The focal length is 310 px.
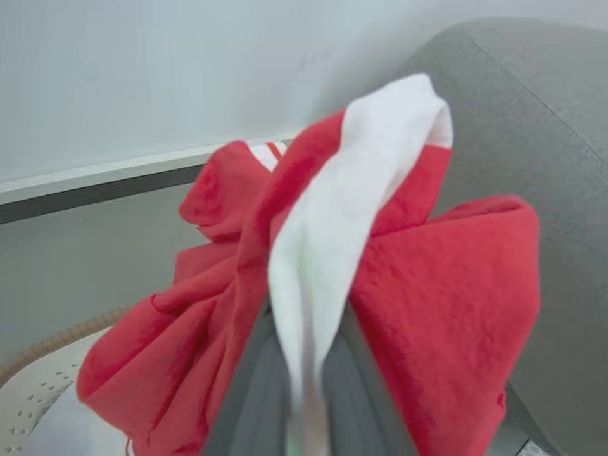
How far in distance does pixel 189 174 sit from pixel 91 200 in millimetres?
153

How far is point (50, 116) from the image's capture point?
1.133ft

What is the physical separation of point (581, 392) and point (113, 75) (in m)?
0.606

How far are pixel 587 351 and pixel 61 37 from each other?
0.595 meters

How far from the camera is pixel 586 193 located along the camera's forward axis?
0.282m

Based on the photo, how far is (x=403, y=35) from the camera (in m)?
0.534

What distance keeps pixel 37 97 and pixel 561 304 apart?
582 mm

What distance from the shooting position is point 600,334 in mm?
277

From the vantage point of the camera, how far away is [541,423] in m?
0.336

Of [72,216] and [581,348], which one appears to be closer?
[581,348]

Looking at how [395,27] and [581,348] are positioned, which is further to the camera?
[395,27]

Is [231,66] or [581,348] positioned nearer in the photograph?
[581,348]

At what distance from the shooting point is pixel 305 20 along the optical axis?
1.378 feet

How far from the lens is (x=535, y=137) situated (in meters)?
0.309

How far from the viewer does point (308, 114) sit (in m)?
0.574

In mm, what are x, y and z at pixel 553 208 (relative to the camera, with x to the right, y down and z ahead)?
(238, -19, 293)

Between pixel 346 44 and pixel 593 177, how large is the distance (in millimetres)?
375

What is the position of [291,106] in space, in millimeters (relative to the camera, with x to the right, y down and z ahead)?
(-21, -208, 537)

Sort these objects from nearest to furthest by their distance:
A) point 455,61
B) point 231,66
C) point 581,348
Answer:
point 581,348
point 455,61
point 231,66

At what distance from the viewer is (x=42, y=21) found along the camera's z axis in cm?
27.6

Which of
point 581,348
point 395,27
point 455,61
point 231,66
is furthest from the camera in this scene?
point 395,27

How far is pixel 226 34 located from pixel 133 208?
29.2 centimetres

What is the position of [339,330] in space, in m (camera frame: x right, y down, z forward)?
(0.009, 0.025, 0.075)
